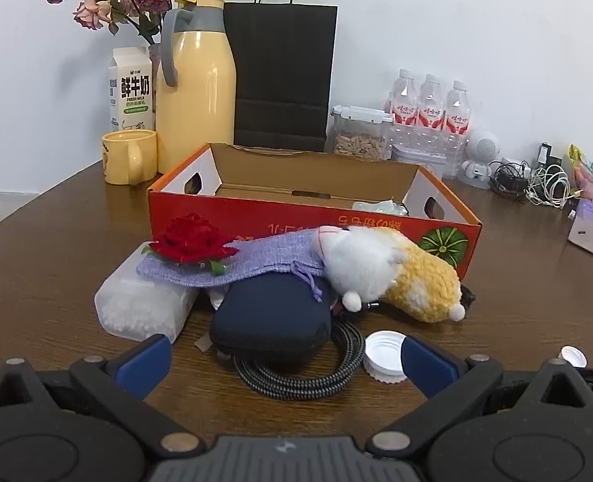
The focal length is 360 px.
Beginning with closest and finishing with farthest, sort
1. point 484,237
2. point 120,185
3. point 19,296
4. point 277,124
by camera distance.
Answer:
point 19,296, point 484,237, point 120,185, point 277,124

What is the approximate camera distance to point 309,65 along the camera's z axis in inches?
24.45

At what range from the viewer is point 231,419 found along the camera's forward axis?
195mm

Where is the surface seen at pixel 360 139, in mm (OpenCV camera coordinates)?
(121, -192, 661)

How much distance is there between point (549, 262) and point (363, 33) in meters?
0.585

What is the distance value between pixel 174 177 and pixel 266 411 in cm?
27.3

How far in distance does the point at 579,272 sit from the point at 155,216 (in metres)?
0.566

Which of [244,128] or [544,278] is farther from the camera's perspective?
[244,128]

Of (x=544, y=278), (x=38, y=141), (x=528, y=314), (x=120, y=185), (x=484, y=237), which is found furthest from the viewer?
(x=38, y=141)

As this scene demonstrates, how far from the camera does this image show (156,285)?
0.778 feet

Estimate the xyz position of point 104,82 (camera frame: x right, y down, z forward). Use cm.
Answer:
(-47.3, -39.9, 74.4)

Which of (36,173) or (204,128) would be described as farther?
(36,173)

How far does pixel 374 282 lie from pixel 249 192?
345 millimetres

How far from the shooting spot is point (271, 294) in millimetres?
224

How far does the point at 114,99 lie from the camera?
23.56 inches

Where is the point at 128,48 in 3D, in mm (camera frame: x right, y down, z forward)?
(-327, -381, 583)

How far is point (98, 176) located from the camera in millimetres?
572

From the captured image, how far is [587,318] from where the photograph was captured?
311mm

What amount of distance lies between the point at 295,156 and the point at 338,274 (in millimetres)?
330

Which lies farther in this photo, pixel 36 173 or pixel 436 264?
pixel 36 173

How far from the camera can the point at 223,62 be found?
53.1 centimetres

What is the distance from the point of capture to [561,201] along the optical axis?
697 mm

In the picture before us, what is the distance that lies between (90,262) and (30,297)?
3.15 inches
